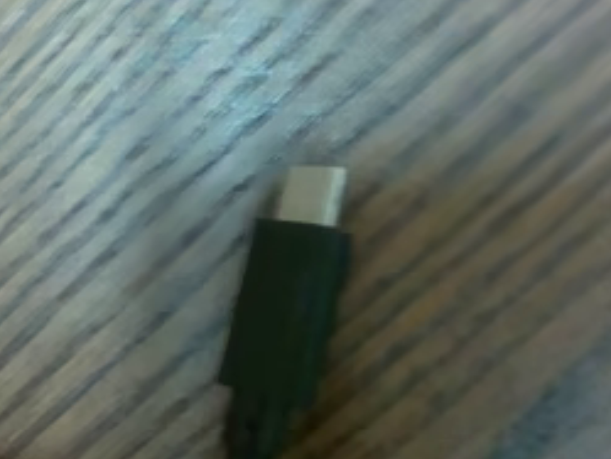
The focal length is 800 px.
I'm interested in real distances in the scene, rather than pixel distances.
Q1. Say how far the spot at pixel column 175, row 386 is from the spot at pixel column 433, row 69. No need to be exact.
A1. It comes to 2 in.

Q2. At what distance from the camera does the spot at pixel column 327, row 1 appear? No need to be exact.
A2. I'd estimate 4 in.

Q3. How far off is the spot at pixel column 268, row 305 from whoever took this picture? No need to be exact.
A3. It's roughly 4 in from the lens.

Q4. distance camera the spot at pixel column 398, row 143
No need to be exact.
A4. It's 4 in away.

